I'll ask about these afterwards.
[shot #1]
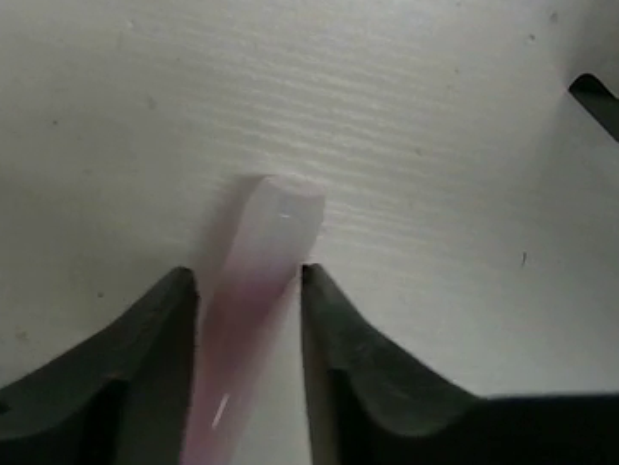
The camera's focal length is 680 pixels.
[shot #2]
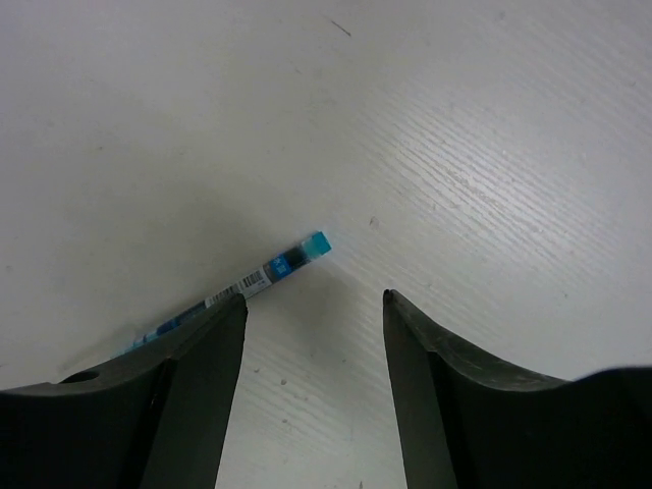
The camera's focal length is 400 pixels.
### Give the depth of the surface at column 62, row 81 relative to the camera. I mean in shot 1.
0.140 m

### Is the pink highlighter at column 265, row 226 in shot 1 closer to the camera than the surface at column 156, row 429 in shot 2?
no

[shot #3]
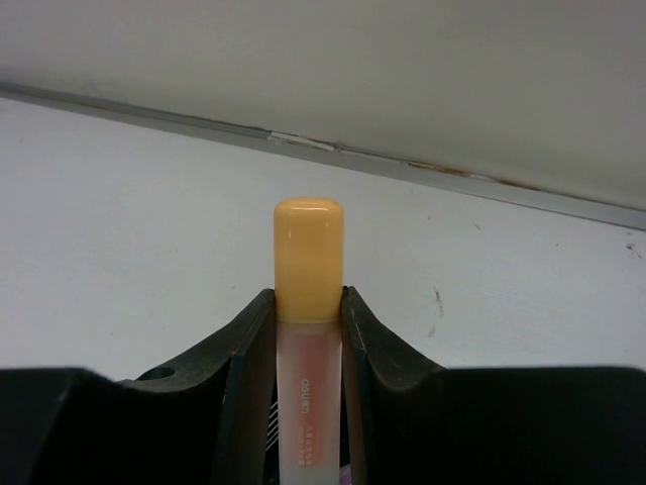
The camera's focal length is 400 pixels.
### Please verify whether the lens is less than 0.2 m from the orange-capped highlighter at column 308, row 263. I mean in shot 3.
yes

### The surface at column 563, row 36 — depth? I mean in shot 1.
0.157 m

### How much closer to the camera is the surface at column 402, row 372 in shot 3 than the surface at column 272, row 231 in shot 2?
0.104 m

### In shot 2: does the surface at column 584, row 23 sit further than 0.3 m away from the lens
no

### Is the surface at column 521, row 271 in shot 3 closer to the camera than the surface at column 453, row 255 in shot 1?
no

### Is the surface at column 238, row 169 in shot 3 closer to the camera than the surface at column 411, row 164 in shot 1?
no

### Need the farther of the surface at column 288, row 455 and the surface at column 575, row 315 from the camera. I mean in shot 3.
the surface at column 575, row 315

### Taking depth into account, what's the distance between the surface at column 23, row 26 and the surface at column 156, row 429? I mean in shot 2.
0.180 m

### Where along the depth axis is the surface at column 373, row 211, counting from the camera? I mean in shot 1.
0.162 m

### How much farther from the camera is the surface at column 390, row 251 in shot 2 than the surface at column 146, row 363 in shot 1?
0.087 m

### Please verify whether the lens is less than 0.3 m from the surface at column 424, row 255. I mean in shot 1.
yes

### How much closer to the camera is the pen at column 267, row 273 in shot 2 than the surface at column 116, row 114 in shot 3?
0.342 m

